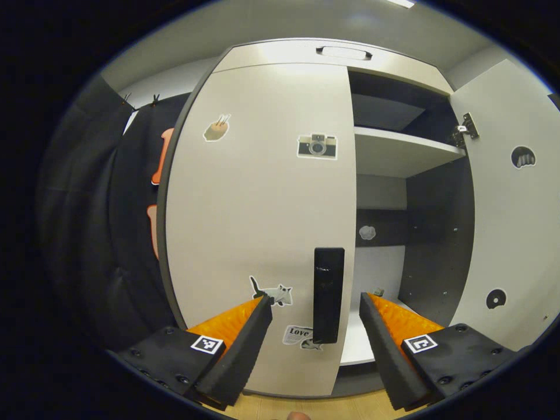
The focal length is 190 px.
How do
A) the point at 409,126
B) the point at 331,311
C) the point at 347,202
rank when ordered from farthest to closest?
the point at 409,126, the point at 347,202, the point at 331,311

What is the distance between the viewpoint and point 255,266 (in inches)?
8.41

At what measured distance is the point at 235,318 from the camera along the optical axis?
10.7 cm

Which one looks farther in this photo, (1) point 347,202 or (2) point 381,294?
(2) point 381,294

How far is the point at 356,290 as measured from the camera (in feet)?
1.515

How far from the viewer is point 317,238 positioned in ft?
0.681

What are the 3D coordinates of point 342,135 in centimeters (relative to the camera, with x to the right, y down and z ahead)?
(7.9, -11.4, 21.8)

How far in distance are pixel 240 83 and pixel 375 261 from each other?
575mm

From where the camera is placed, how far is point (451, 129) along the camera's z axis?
22.9 cm

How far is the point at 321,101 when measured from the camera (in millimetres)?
228

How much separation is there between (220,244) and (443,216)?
1.408ft

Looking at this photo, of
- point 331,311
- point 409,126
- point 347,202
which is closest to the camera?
point 331,311

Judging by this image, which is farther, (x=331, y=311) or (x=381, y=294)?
(x=381, y=294)

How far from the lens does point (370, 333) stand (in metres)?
0.088

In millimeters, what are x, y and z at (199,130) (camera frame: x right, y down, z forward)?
(-124, -130, 237)

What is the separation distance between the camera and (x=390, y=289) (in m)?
0.443

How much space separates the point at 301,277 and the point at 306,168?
0.148m

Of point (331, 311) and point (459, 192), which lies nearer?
point (331, 311)

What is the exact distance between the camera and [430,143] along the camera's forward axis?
8.73 inches

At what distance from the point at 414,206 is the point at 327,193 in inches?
14.29

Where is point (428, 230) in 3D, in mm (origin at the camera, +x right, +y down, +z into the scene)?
(351, 57, 341)

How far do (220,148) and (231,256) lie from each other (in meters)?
0.158

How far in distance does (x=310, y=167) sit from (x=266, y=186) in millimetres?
58
